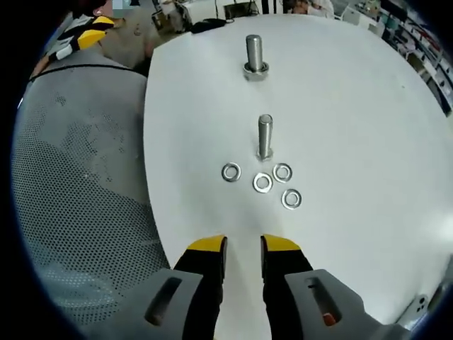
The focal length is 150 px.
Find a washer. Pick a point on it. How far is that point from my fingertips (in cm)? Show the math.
Where the fingertips would meet: at (248, 232), depth ≈ 12.8 cm
Washer: at (260, 175), depth ≈ 14.8 cm
Ahead = object depth - fingertip depth = 14.8 - 12.8 = 2.0 cm
Right of the fingertips ≈ 1.3 cm
Down from the fingertips ≈ -5.1 cm
Straight-line distance = √(ahead² + right² + down²) = √(2.0² + 1.3² + (-5.1)²) = 5.6 cm
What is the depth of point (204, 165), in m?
0.161
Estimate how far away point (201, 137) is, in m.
0.173
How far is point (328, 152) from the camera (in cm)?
14.5
